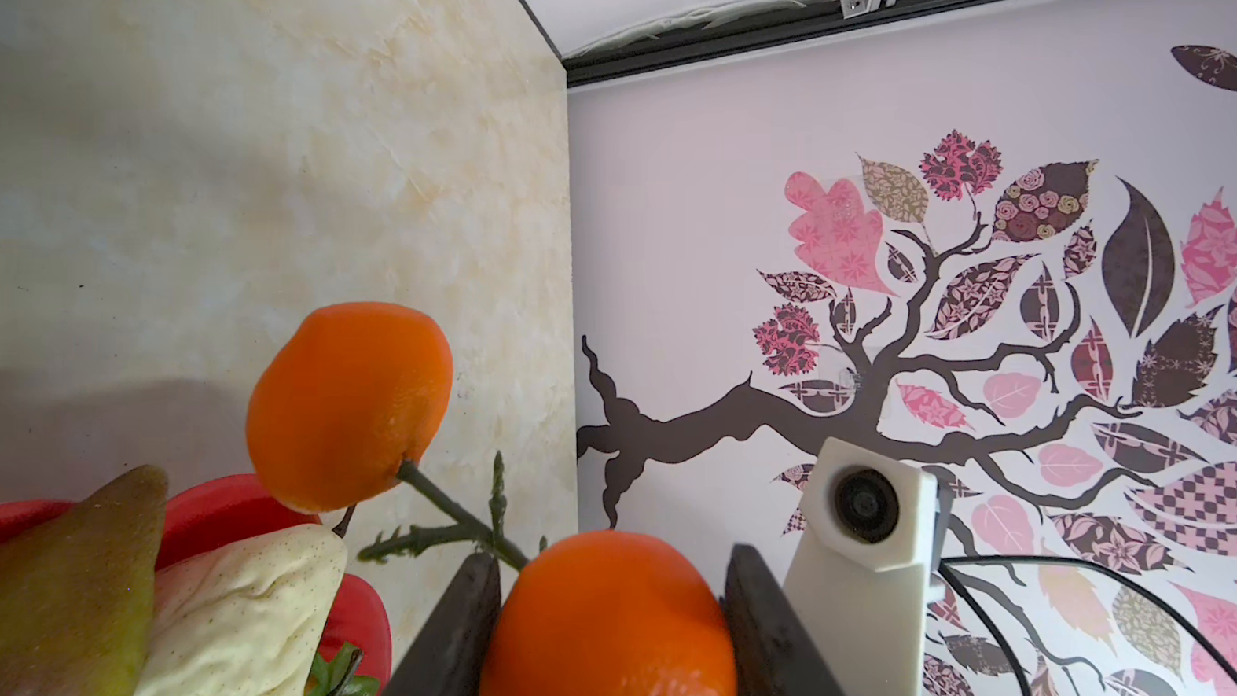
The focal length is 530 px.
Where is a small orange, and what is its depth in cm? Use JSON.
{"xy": [607, 676], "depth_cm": 7.0}
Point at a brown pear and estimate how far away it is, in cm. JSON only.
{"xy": [0, 673], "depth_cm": 11.7}
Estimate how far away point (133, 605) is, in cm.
14.2
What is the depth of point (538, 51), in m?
0.652
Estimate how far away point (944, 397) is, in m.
0.609
